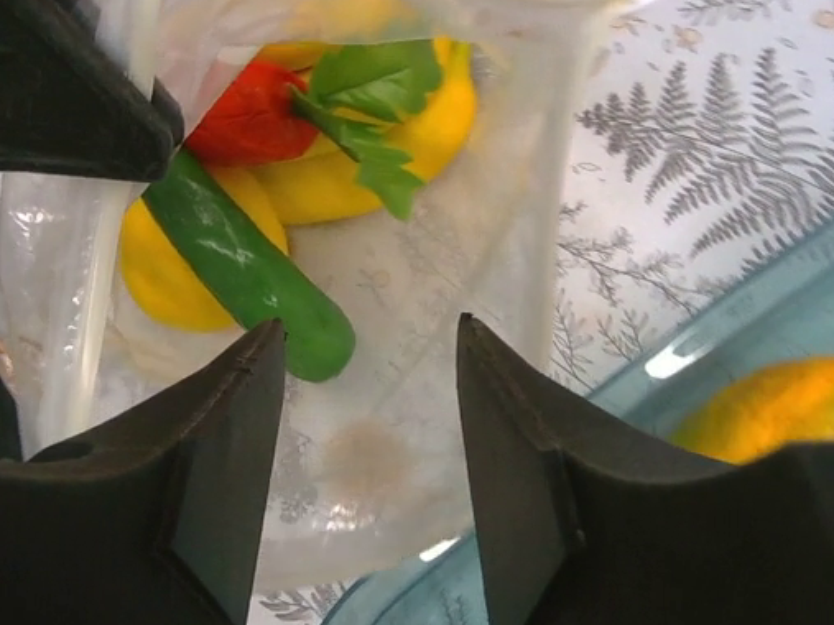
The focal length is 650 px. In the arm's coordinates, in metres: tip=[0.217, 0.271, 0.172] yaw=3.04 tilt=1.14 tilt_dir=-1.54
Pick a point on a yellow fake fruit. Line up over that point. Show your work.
Yellow fake fruit: at (820, 398)
Spot straight below the gripper: (464, 372)
Error right in the image: about 0.122 m
Error up in the image: about -0.014 m
Image right, in the arm's axes = (cos(yaw), sin(yaw)) = (cos(3.04), sin(3.04)) = (-0.995, 0.101)
Image up, in the arm's axes = (-sin(yaw), cos(yaw)) = (-0.101, -0.995)
Move = error right * image right + error up * image up = 0.122 * (-0.995, 0.101) + (-0.014) * (-0.101, -0.995) = (-0.120, 0.026) m
Goal = tip + move = (0.217, 0.271) + (-0.120, 0.026) = (0.097, 0.297) m
Distance to move = sqrt((-0.120)^2 + 0.026^2) = 0.123 m
Lined up to begin with (within 0.02 m)? 0.123 >= 0.02, so no
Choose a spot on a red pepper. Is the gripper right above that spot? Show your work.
Red pepper: at (252, 127)
Spot straight below the gripper: (464, 372)
Error right in the image: about -0.057 m
Error up in the image: about 0.079 m
Image right, in the arm's axes = (cos(yaw), sin(yaw)) = (cos(3.04), sin(3.04)) = (-0.995, 0.101)
Image up, in the arm's axes = (-sin(yaw), cos(yaw)) = (-0.101, -0.995)
Move = error right * image right + error up * image up = -0.057 * (-0.995, 0.101) + 0.079 * (-0.101, -0.995) = (0.049, -0.084) m
Goal = tip + move = (0.217, 0.271) + (0.049, -0.084) = (0.266, 0.187) m
Distance to move = sqrt(0.049^2 + (-0.084)^2) = 0.097 m
Lined up (within 0.02 m)? 0.097 >= 0.02, so no
